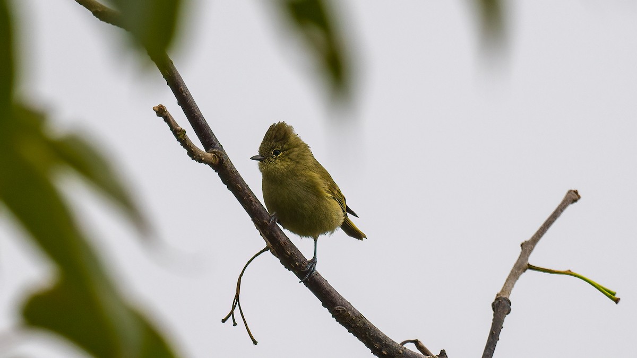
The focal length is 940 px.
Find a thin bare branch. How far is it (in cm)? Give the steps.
Location: (516, 271)
Edge pixels: (482, 357), (571, 190)
Span in the image = sqrt((571 - 482)^2 + (357 - 190)^2) = 189 px
Actual span: about 13.8 cm
Distance = focal length * actual span / span in the image = 940 * 13.8 / 189 = 68.6 cm
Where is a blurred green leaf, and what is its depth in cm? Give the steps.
Location: (72, 160)
Edge pixels: (15, 111), (147, 225)
Span in the image = sqrt((147 - 15)^2 + (225 - 111)^2) = 174 px
Actual span: about 7.2 cm
Distance = focal length * actual span / span in the image = 940 * 7.2 / 174 = 38.9 cm
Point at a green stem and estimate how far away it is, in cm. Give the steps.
Location: (580, 277)
Edge pixels: (528, 263), (619, 298)
Span in the image = sqrt((619 - 528)^2 + (298 - 263)^2) = 97 px
Actual span: about 6.8 cm
Distance = focal length * actual span / span in the image = 940 * 6.8 / 97 = 65.9 cm
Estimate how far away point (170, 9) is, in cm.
36.1
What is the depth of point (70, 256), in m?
0.365
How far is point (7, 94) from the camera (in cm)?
35.5
